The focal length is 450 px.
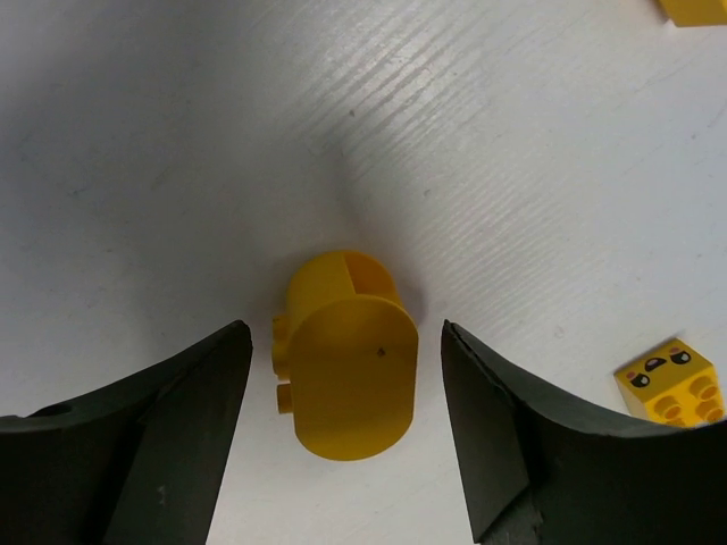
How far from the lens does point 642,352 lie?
19.4cm

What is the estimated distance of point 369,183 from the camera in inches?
5.44

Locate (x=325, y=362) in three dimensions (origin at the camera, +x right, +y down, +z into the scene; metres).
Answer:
(-0.011, 0.024, 0.128)

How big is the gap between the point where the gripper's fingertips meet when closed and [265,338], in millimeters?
30

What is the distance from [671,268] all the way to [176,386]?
183 millimetres

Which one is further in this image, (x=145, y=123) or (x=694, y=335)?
(x=694, y=335)

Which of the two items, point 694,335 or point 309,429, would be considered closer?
point 309,429

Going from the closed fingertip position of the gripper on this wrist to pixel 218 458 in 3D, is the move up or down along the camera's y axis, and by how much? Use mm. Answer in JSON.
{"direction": "down", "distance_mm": 30}

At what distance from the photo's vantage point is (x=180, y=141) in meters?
0.123

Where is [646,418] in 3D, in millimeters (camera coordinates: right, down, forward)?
(122, 60, 189)

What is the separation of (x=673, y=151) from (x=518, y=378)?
0.369 ft

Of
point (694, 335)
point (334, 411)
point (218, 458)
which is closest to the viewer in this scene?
point (218, 458)

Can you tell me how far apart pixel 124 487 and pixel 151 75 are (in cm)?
9.9

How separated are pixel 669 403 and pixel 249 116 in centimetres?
19.4

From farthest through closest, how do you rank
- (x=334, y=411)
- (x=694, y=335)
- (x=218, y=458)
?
(x=694, y=335)
(x=334, y=411)
(x=218, y=458)

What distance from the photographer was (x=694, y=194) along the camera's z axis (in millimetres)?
160

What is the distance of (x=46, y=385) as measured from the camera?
15.1 cm

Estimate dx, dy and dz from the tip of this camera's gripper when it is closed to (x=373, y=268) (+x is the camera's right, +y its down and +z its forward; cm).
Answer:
(0.9, -2.0, -0.5)

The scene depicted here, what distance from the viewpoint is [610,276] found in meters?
0.171

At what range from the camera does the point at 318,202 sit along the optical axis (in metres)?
0.138

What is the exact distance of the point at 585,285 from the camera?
17.1cm

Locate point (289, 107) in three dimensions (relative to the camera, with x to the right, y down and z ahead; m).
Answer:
(-0.021, -0.048, 0.124)

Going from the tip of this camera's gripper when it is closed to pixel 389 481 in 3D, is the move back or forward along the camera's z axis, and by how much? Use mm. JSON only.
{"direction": "forward", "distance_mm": 55}

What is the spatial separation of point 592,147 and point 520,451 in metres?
0.113

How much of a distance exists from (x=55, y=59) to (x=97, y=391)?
0.084m

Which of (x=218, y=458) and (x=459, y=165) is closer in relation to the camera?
(x=218, y=458)

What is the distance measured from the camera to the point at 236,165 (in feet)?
0.422
